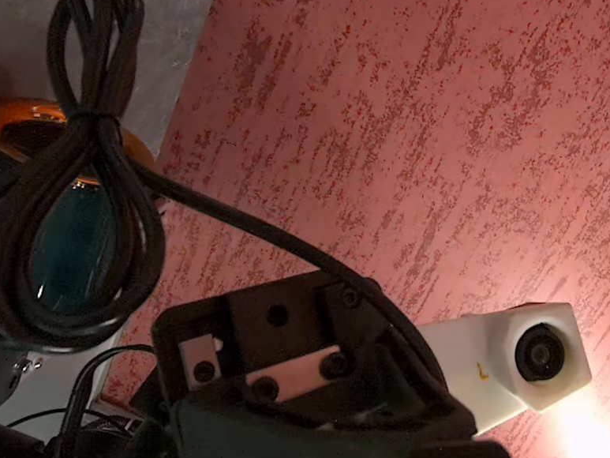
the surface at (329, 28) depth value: 0.550 m
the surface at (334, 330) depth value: 0.174 m
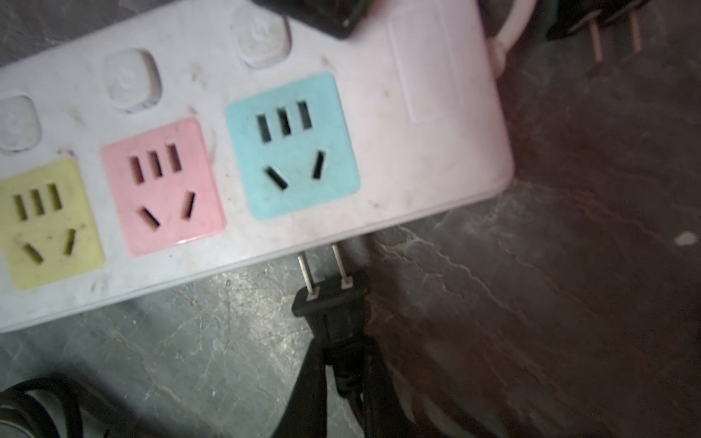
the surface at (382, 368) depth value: 0.075 m
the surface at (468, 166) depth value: 0.072 m
